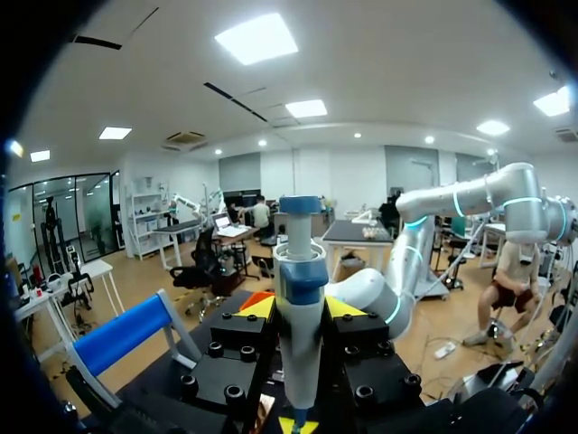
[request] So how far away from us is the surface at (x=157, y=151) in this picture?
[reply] 364 cm
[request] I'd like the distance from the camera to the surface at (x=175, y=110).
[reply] 203 cm
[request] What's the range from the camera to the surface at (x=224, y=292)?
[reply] 225 cm
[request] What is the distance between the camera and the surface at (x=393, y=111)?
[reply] 259 cm
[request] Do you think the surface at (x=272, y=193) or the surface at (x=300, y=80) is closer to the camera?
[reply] the surface at (x=300, y=80)
